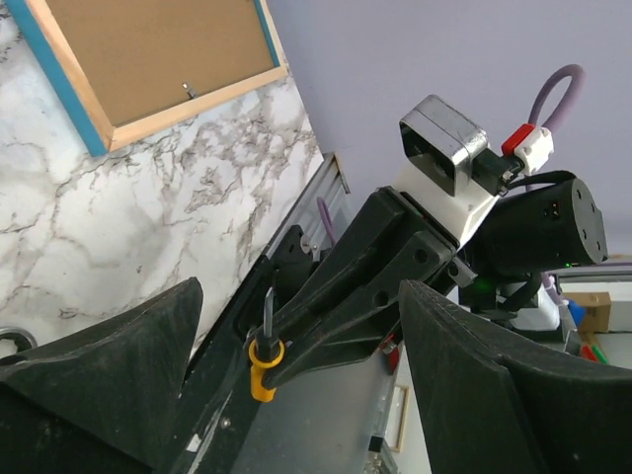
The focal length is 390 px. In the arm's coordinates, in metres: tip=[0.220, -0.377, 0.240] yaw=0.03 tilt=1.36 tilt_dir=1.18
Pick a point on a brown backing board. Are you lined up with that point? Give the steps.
Brown backing board: pixel (136, 48)
Going straight down, the gripper lands at: (4, 307)
Error right in the image ≈ 0.055 m
Error up in the image ≈ 0.230 m
Image right, in the arm's axes = (cos(yaw), sin(yaw)) = (cos(0.03), sin(0.03)) = (1.000, 0.030)
Image up, in the arm's axes = (-sin(yaw), cos(yaw)) = (-0.030, 1.000)
Move = error right × image right + error up × image up = 0.055 × (1.000, 0.030) + 0.230 × (-0.030, 1.000) = (0.048, 0.232) m
Target = tip + move = (0.220, -0.377) + (0.048, 0.232) = (0.268, -0.145) m
Distance to move = √(0.048² + 0.232²) = 0.237 m
Lined up (within 0.02 m)? 0.237 ≥ 0.02, so no
